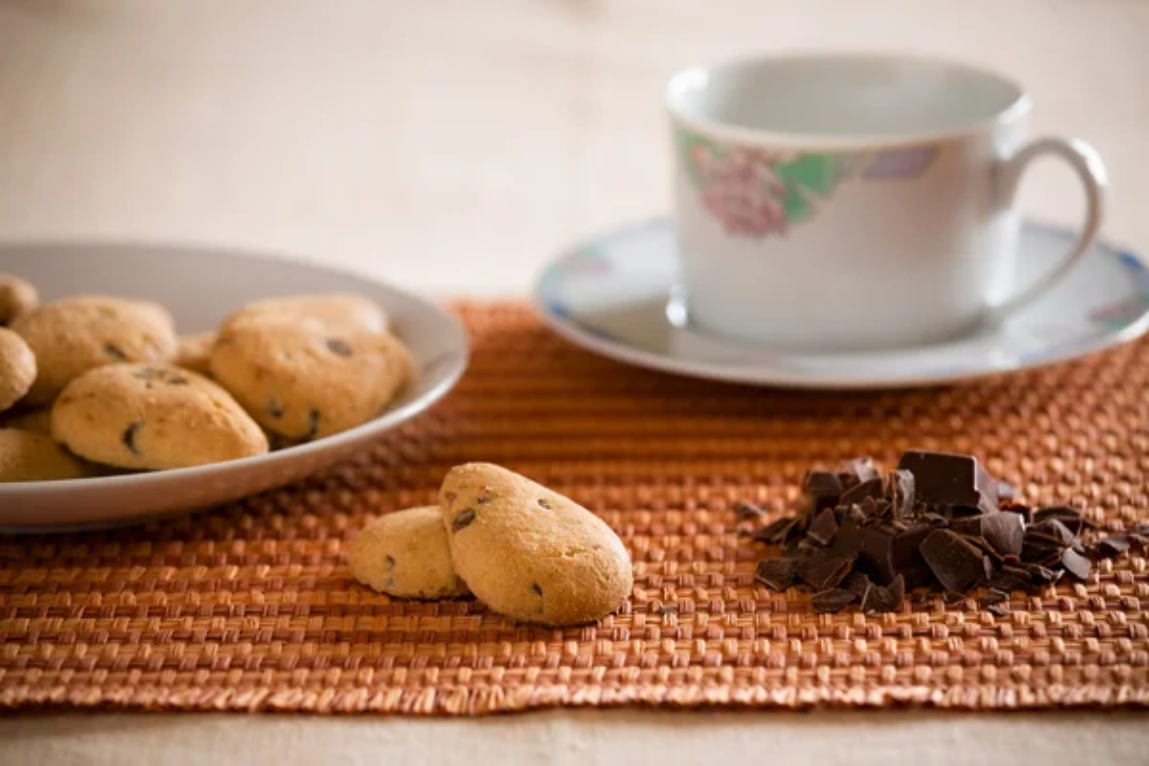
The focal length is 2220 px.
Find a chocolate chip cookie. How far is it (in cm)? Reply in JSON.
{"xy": [152, 418], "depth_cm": 47.6}
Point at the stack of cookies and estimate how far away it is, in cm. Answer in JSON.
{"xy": [498, 550], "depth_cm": 44.4}
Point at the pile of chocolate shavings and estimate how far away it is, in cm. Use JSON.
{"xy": [923, 535], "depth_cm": 45.8}
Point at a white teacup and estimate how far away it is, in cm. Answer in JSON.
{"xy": [855, 200], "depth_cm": 54.0}
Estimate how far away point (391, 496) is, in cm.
51.0
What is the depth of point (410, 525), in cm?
46.5
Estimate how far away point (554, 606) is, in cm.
44.2
